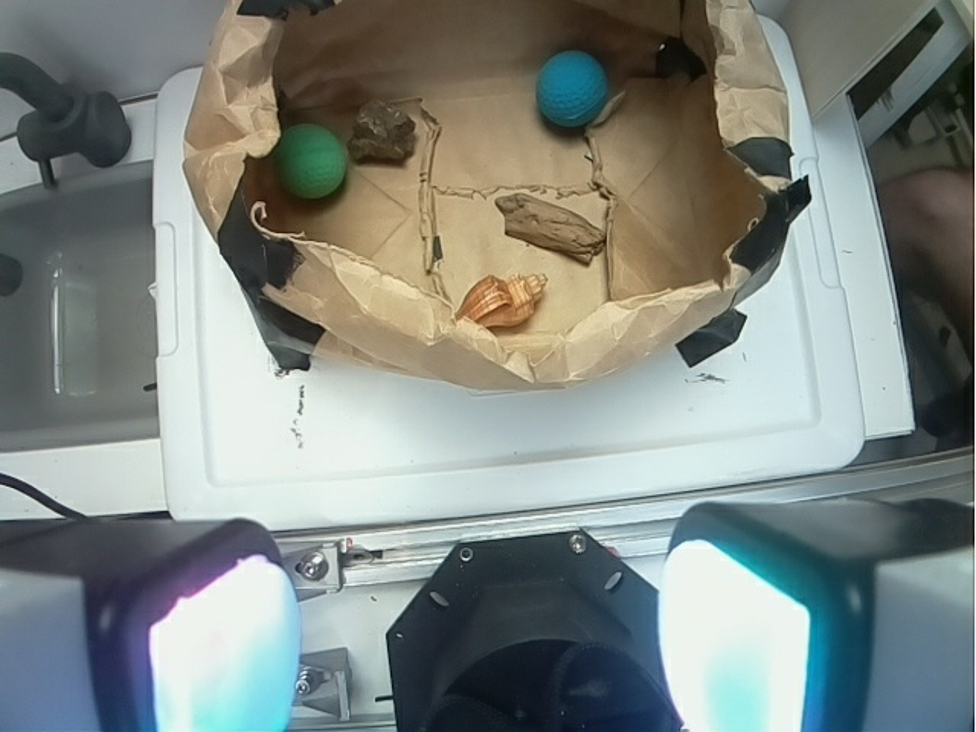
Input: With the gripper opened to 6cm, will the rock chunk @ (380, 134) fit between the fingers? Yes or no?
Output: Yes.
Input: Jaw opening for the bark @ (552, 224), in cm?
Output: 2.5cm.
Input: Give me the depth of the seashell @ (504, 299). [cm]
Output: 26.6cm.
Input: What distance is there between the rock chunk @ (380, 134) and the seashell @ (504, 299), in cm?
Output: 11.9cm.
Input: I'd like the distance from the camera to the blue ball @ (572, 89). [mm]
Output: 273mm.
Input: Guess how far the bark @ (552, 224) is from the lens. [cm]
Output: 29.3cm.
